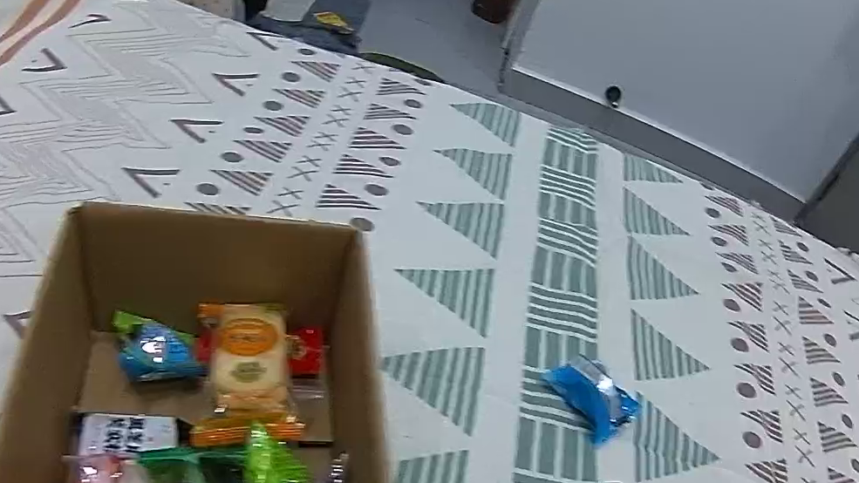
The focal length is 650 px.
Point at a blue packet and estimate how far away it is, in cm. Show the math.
Position in the image: (592, 398)
Edge pixels: (568, 363), (620, 427)
Size in pixels = sqrt((620 - 568)^2 + (427 - 363)^2) = 82 px
Actual size: about 5.4 cm
Distance = focal length * actual size / size in pixels = 650 * 5.4 / 82 = 42.8 cm
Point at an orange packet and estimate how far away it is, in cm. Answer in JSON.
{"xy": [250, 365], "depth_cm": 29.6}
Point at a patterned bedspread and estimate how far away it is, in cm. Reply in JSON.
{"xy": [582, 208], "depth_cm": 55.2}
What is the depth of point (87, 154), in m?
0.459
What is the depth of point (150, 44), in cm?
57.1
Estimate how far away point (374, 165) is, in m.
0.521
